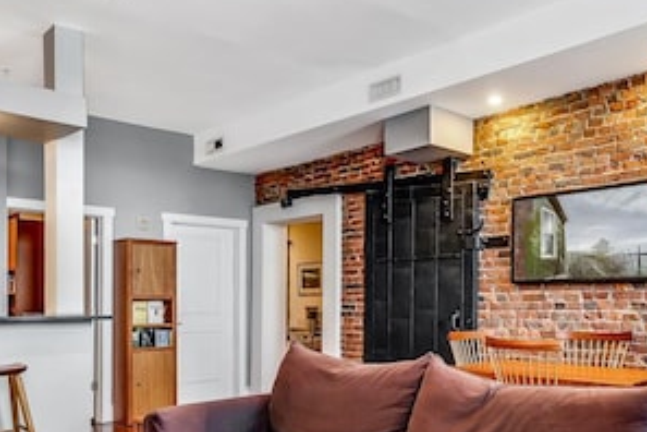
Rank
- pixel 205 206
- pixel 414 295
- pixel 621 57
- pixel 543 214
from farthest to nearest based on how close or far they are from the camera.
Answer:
pixel 205 206 > pixel 414 295 > pixel 543 214 > pixel 621 57

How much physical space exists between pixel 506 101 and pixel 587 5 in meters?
1.12

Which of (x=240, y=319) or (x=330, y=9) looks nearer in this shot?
(x=330, y=9)

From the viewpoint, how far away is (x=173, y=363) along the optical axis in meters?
6.37

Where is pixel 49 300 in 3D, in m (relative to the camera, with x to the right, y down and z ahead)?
(-1.72, 0.55, 4.26)

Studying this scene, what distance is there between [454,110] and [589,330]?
6.24 ft

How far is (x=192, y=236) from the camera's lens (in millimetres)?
7048

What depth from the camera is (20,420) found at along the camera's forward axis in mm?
3854

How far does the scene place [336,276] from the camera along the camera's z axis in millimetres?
6509

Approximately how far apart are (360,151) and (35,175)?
291 centimetres

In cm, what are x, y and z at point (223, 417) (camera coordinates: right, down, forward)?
(-44, 89, 286)

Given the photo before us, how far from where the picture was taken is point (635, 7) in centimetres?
362

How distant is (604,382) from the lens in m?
3.21

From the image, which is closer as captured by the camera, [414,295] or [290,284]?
[414,295]

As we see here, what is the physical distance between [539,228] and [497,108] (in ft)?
3.15

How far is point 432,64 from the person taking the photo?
15.4 feet

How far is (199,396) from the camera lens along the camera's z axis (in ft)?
22.5

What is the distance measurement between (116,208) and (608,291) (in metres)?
4.40

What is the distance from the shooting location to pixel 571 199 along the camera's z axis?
4.61 metres

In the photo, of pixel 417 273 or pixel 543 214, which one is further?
pixel 417 273

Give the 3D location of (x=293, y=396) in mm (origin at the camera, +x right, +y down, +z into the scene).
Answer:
(-134, 812, 2912)

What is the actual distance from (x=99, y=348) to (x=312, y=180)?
2.62m

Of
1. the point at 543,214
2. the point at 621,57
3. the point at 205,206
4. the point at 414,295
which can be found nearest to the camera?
the point at 621,57
